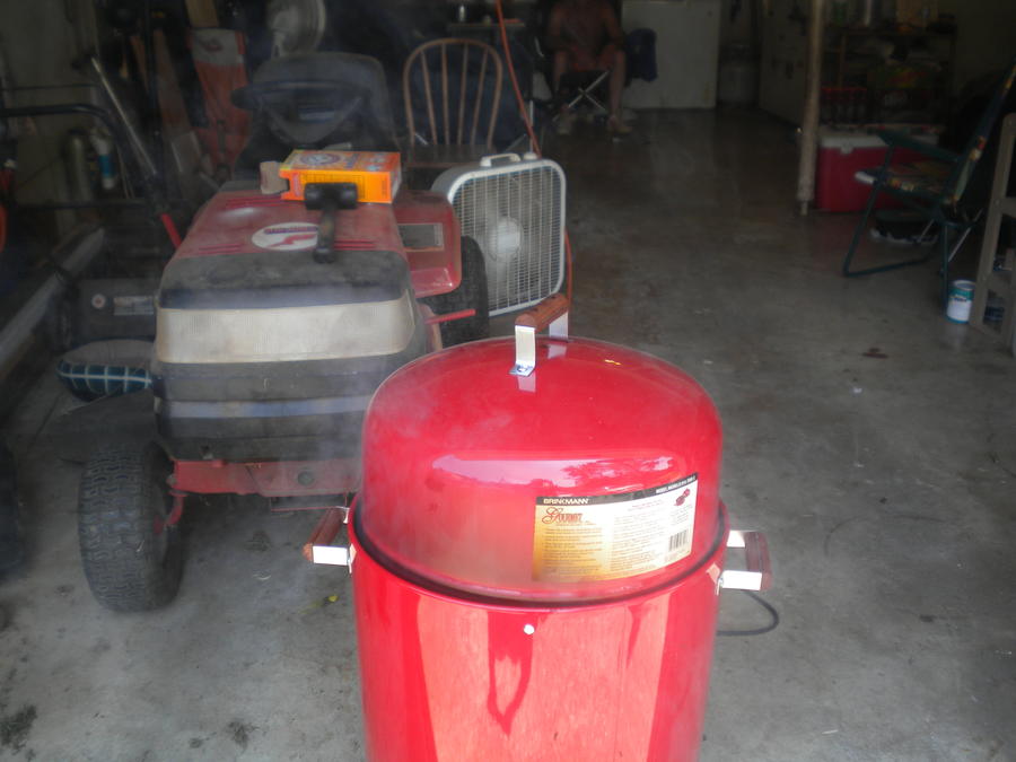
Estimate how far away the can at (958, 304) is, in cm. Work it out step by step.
Edge pixels: (963, 279), (955, 323)
Physical size ≈ 15.8 cm
Size in pixels = √((963 − 955)² + (323 − 279)²) = 45 px
Focal length ≈ 1030 px
Distance from the camera = focal length × physical size ÷ size in pixels = 1030 × 15.8 ÷ 45 = 361.6 cm
